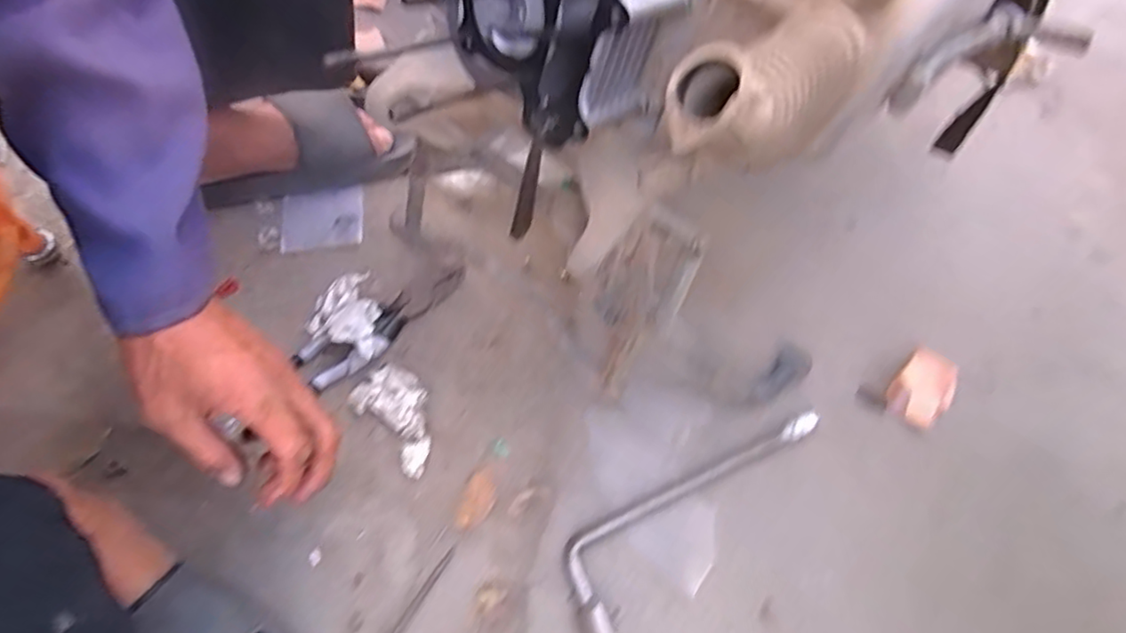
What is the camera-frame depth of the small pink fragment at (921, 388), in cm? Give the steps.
Edges: (945, 357), (903, 420)
Real size parallel to the image plane ~ 7.1 cm
Size in the image = sqrt((945 - 903)**2 + (420 - 357)**2) = 76 px
Focal length ~ 620 px
Distance from the camera = focal length * real size / size in the image = 620 * 7.1 / 76 = 57.9 cm
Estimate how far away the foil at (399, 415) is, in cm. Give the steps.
Edges: (355, 386), (424, 473)
Real size parallel to the image plane ~ 9.7 cm
Size in the image = sqrt((424 - 355)**2 + (473 - 386)**2) = 111 px
Distance from the camera = focal length * real size / size in the image = 620 * 9.7 / 111 = 54.2 cm
